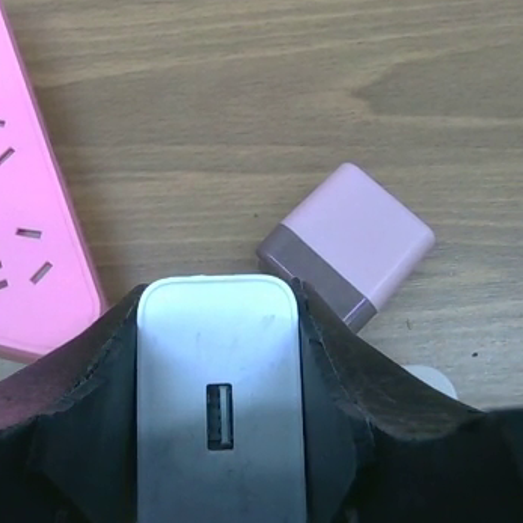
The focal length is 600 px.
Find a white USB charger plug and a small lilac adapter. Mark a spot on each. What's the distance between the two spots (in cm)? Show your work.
White USB charger plug: at (220, 430), depth ≈ 11.1 cm
Small lilac adapter: at (348, 241), depth ≈ 17.5 cm
Difference across the image ≈ 4.8 cm
Depth difference = 17.5 - 11.1 = 6.4 cm
Straight-line distance = √(difference across the image² + depth difference²) = √(4.8² + 6.4²) = 8.0 cm
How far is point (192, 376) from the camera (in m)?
0.114
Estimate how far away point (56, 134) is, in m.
0.216
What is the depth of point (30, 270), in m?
0.170
